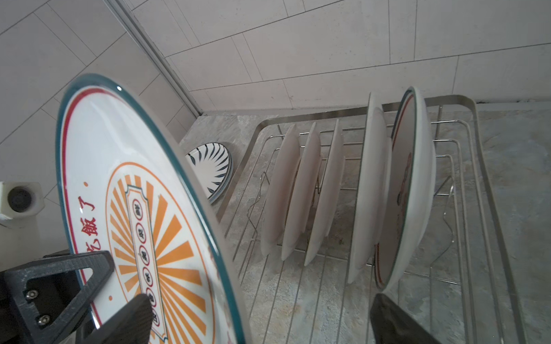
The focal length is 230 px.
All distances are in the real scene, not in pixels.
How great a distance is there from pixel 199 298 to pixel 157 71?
0.794m

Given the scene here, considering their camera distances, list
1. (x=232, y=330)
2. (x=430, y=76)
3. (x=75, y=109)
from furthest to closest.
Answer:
(x=430, y=76), (x=75, y=109), (x=232, y=330)

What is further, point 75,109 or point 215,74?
point 215,74

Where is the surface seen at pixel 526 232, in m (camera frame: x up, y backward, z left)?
(-0.066, -0.295, -0.292)

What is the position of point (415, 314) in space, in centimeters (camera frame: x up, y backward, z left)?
(-15.8, -28.3, -16.4)

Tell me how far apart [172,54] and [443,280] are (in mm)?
797

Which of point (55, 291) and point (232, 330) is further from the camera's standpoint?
point (55, 291)

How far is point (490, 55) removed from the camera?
0.386 meters

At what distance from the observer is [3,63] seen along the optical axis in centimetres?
45.1

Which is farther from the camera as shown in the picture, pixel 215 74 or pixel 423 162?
pixel 215 74

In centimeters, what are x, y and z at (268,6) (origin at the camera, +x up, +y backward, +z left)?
(30.6, -46.1, 1.6)

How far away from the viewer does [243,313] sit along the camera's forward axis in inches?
2.77

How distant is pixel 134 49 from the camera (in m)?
0.658

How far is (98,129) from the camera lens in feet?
0.409

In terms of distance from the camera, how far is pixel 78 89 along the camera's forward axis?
112 mm

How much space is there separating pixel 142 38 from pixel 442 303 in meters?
0.869

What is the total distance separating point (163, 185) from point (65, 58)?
2.277 feet

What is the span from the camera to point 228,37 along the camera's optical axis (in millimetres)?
554

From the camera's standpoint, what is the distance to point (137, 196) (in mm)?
127

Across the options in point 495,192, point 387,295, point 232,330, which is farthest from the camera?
point 495,192

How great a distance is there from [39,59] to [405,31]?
77.4cm

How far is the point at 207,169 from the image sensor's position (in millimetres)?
575
